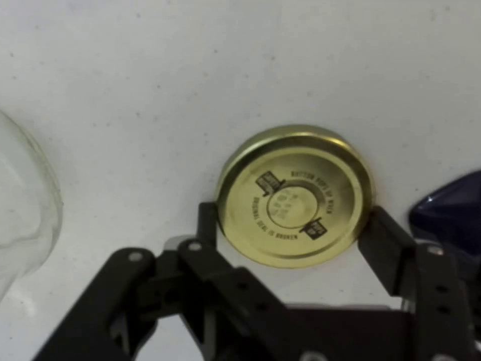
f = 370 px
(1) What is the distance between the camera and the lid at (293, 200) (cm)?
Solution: 15.3 centimeters
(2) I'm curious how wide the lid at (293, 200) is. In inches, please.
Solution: 2.5 inches
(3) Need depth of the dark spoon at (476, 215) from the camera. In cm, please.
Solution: 15.0 centimeters
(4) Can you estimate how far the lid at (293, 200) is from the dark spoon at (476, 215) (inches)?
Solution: 2.9 inches
